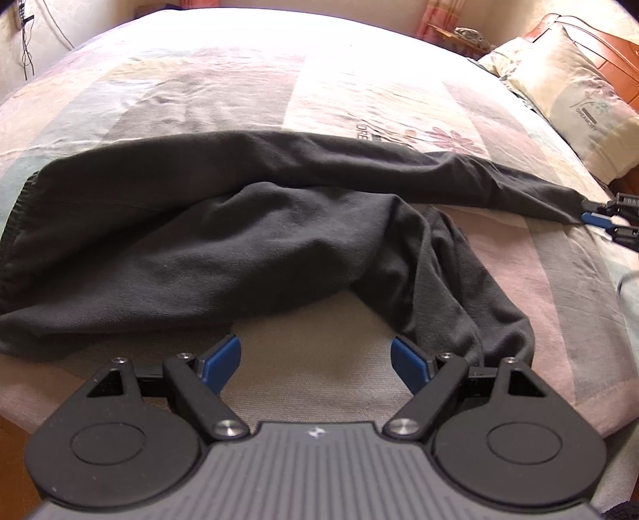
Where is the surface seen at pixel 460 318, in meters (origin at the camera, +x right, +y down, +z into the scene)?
(0.098, 0.033, 0.185)

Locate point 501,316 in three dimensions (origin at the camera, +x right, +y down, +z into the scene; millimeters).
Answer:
(154, 38, 212)

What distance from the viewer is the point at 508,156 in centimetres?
44.4

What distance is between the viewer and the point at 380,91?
474 mm

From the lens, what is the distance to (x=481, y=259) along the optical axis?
280 mm

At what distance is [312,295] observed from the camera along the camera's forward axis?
0.683ft

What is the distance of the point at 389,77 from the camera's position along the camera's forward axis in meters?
0.532

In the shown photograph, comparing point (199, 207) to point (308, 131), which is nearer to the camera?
point (199, 207)

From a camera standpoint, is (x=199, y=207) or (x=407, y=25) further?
(x=407, y=25)

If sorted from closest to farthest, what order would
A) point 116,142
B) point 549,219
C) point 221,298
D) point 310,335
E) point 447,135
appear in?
point 221,298, point 310,335, point 116,142, point 549,219, point 447,135

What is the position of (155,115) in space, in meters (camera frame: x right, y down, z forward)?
(-0.219, -0.209, 0.322)

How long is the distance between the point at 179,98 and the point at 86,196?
0.253m

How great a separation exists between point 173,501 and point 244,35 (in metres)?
0.891

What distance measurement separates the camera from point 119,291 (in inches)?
6.75

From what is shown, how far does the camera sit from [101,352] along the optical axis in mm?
167

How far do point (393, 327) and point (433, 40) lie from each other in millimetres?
2383

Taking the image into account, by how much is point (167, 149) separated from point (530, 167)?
0.607m

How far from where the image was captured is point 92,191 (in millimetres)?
191

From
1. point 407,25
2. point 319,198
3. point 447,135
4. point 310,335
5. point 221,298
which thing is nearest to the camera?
point 221,298

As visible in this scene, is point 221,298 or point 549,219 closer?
point 221,298

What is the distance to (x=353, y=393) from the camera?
189mm

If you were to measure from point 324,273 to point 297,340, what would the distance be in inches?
1.99

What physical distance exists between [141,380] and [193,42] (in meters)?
0.790
